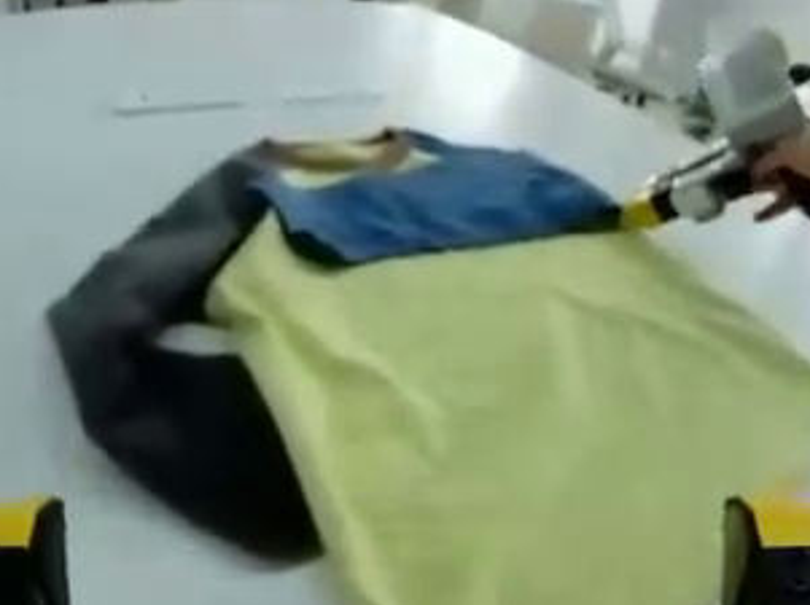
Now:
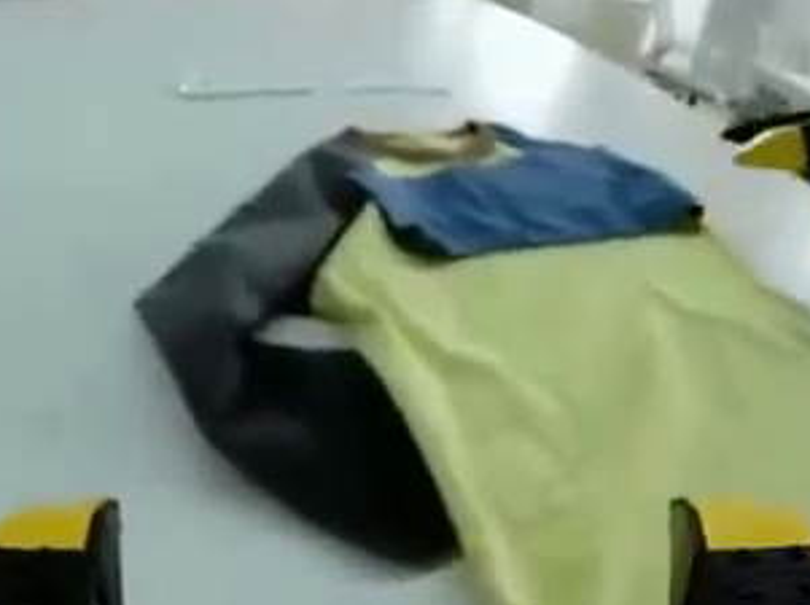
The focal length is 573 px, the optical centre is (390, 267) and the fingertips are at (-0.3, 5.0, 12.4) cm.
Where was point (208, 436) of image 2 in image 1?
[97, 441]
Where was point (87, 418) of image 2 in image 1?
out of view
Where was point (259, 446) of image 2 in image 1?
[142, 449]
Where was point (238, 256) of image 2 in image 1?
[135, 267]
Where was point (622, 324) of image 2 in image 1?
[523, 325]
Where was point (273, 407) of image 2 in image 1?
[159, 411]
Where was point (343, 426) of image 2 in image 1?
[221, 428]
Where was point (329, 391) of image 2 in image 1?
[212, 395]
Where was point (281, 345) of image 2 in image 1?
[174, 351]
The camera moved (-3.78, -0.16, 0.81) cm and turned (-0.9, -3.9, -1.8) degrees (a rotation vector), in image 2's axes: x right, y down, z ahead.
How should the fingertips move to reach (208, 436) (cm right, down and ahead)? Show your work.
In image 1: (97, 441)
Lens distortion: too large to triangulate
Depth by eye ≈ 20.7 cm
Right of the camera ≈ -7.1 cm
Down from the camera ≈ 6.6 cm
Offset = (right, down, depth) - fingertips = (-7.1, 6.6, 20.7) - (-0.3, 5.0, 12.4) = (-6.8, 1.6, 8.3) cm
Between the fingers? no
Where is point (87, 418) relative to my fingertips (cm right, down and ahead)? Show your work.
In image 1: out of view, so can't triangulate
Depth by eye ≈ 21.2 cm
Right of the camera ≈ -12.8 cm
Down from the camera ≈ 6.4 cm
Offset = (right, down, depth) - fingertips = (-12.8, 6.4, 21.2) - (-0.3, 5.0, 12.4) = (-12.5, 1.4, 8.8) cm
Between the fingers? no
